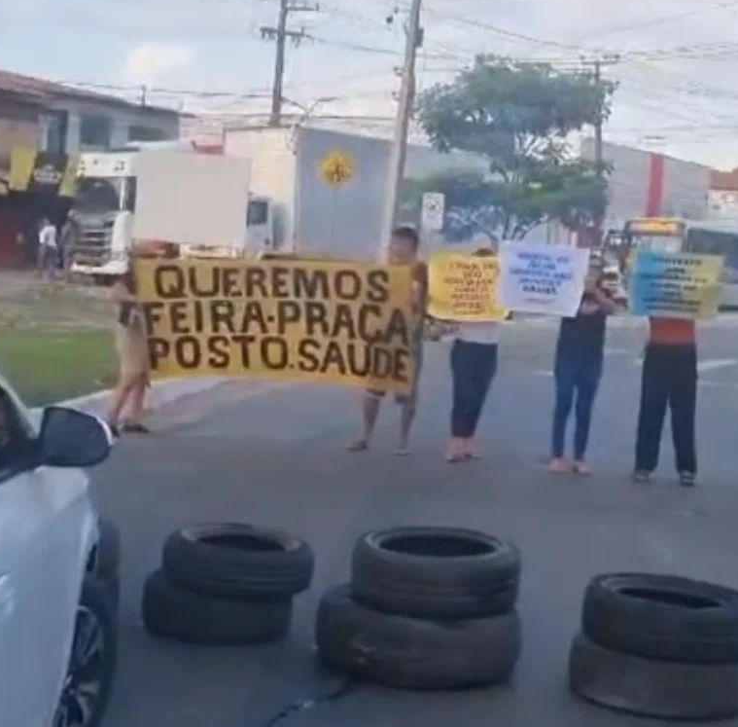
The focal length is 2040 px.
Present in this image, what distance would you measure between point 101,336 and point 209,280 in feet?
44.5

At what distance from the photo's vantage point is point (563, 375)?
15409 mm

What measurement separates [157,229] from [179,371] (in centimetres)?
865

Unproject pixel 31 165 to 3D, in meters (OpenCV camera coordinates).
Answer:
(-9.10, -5.32, 55.08)

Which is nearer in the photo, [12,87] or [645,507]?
[645,507]

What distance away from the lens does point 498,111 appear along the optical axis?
209 ft

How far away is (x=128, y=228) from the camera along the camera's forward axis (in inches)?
1871

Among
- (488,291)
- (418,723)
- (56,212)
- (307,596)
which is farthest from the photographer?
(56,212)

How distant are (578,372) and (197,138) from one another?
47.4m

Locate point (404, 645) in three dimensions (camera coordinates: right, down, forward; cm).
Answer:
(13, 106, 769)

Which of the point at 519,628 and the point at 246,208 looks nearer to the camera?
the point at 519,628

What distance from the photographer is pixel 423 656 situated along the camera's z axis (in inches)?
303

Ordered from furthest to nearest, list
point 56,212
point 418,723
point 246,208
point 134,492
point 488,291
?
point 56,212, point 246,208, point 488,291, point 134,492, point 418,723

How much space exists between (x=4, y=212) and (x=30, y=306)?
2001 centimetres

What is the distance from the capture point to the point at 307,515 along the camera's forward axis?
12.7 m

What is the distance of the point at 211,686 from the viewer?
7.79 m

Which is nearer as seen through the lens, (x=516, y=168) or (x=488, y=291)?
(x=488, y=291)

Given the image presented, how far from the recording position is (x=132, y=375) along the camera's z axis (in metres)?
16.8

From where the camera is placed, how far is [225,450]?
16.5 m

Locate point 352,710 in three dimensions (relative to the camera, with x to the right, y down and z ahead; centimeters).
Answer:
(-6, 127, 749)

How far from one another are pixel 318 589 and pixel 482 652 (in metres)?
2.32

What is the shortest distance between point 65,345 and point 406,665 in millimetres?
19430

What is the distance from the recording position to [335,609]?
797cm
